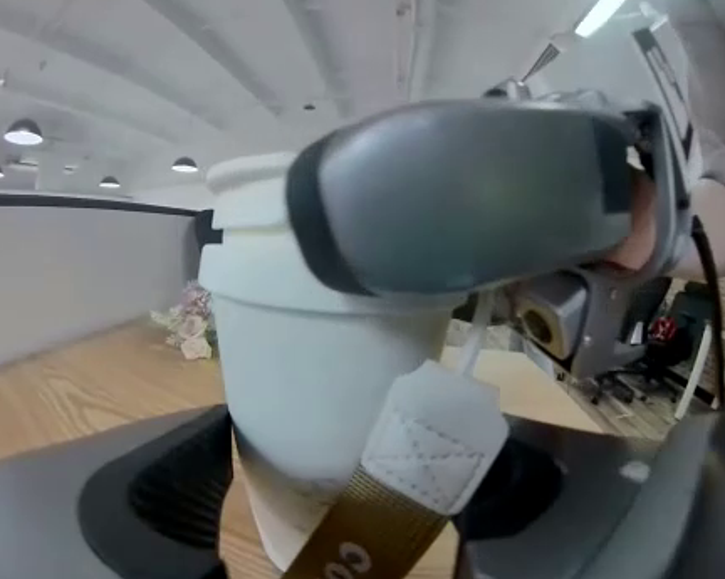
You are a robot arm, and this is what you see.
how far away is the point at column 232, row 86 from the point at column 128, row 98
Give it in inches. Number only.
83.1
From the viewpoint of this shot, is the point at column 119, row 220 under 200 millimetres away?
No
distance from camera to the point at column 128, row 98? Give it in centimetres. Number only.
283.4
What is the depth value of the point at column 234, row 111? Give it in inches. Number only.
173.3
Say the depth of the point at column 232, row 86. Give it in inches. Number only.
136.4
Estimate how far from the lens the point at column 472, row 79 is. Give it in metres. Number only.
3.046
